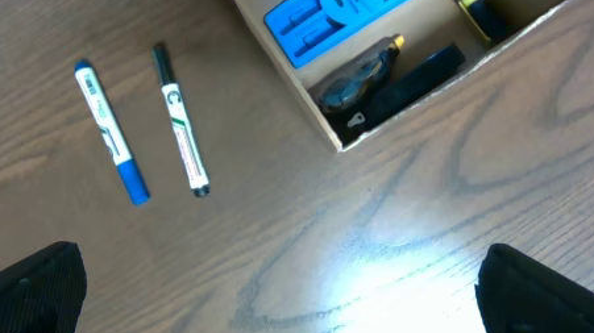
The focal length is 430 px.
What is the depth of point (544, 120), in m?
0.35
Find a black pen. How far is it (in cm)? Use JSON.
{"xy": [182, 127], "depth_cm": 36.6}
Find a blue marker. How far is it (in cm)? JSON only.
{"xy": [84, 74], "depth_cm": 38.0}
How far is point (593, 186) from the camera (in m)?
0.34
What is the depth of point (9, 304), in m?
0.07
